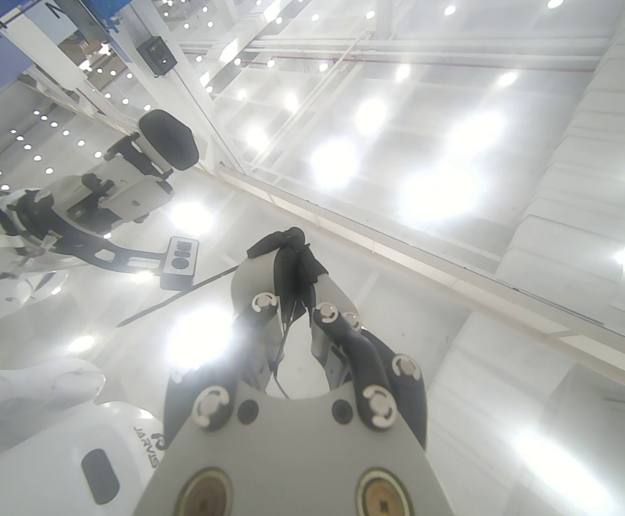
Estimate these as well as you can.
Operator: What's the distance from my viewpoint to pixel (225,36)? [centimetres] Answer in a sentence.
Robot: Looking through the camera, pixel (225,36) is about 528.6 centimetres away.
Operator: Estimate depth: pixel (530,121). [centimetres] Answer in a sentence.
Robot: The depth of pixel (530,121) is 317.6 centimetres.
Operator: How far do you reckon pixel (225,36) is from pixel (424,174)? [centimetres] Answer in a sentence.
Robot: Pixel (225,36) and pixel (424,174) sit about 580.9 centimetres from each other.
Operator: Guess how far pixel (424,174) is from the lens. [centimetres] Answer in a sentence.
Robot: The distance between the lens and pixel (424,174) is 354.3 centimetres.
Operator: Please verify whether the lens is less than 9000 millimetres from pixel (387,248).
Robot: Yes
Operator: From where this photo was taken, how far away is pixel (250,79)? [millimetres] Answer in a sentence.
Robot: From the lens, pixel (250,79) is about 5603 millimetres away.
